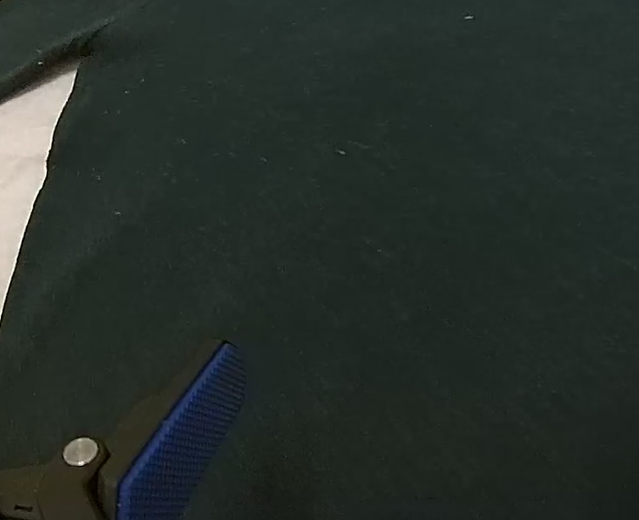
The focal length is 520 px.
### Can you tell how far the dark green long-sleeved sweater at (473, 144) is from the camera, in millimeters? Roughly is fine.
about 186mm

### Can you tell how far the spot at pixel (518, 480) is from the camera, in millimeters? Roughly is fine.
about 142mm

### Can you tell how far the spot at pixel (455, 314) is from the camera, in millimeters? Roughly is fine.
about 166mm

### Can you tell how far the spot at pixel (336, 272) is from the camera, in millimeters? Roughly is fine.
about 182mm

